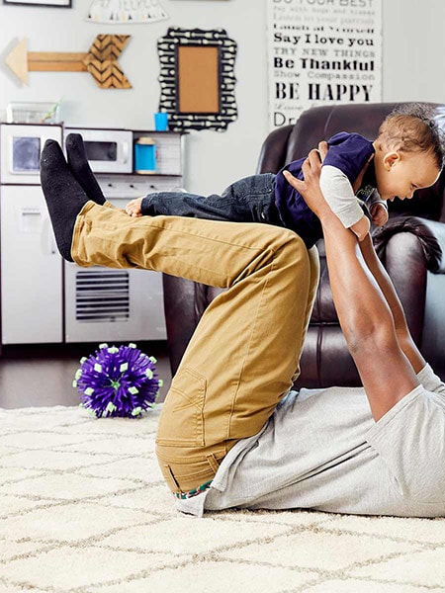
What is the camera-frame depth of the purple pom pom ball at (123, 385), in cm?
321.3
